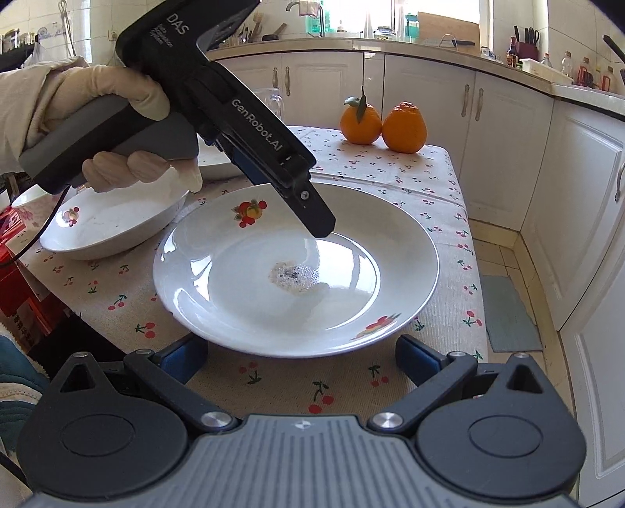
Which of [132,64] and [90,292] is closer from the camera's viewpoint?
[132,64]

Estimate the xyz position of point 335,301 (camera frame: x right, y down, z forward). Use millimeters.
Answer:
(20, 20, 174)

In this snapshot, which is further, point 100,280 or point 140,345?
point 100,280

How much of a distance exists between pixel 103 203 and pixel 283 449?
0.362m

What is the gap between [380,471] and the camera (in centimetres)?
4.1

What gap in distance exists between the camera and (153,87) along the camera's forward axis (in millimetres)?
111

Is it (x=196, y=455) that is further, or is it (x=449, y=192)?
(x=449, y=192)

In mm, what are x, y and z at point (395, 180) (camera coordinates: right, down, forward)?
(119, -113, 351)

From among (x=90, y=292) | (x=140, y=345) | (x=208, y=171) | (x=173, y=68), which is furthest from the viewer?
(x=208, y=171)

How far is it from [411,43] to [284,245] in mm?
1115

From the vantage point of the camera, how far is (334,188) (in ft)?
0.799

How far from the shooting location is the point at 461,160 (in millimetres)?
1057

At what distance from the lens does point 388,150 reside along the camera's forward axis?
0.477 m

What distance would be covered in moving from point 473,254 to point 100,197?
0.415 meters

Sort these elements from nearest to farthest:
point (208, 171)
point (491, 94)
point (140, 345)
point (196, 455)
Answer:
point (196, 455) → point (140, 345) → point (208, 171) → point (491, 94)

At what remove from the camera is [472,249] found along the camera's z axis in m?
0.234

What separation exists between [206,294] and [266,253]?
6.0cm

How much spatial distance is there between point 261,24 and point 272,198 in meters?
1.823

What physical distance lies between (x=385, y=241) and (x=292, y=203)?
0.271 feet

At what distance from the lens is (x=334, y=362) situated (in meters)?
0.147

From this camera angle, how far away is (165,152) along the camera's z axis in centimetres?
14.3

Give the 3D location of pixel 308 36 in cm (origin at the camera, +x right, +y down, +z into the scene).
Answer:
(2.9, -135.2, 130.2)

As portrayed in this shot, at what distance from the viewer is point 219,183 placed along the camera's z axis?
0.340 meters
